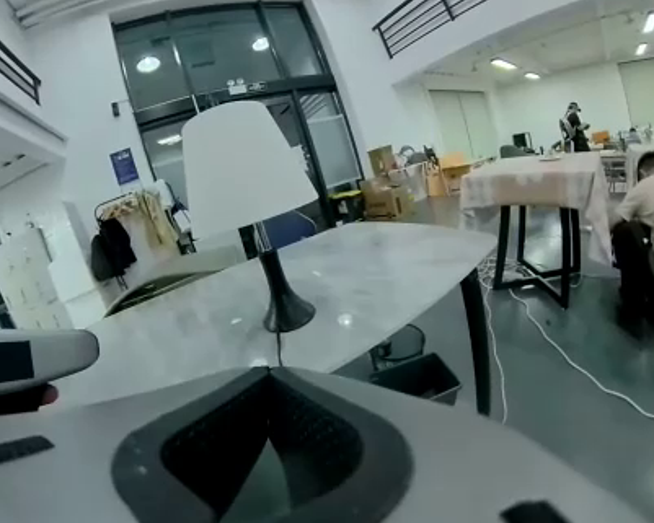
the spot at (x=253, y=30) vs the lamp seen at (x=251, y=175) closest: The lamp seen at (x=251, y=175).
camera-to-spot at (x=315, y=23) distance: 11.5 feet.
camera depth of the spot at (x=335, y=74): 12.6 feet.
